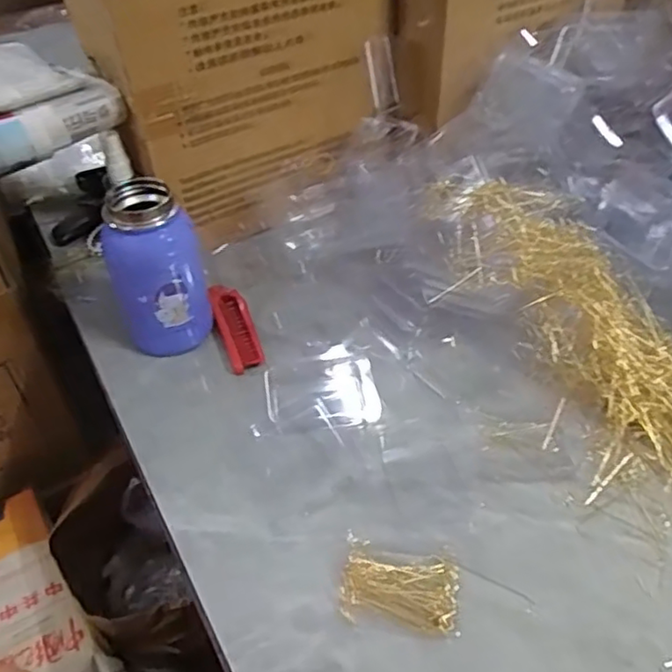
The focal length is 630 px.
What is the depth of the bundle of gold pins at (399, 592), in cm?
39.9
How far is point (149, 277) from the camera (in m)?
0.497
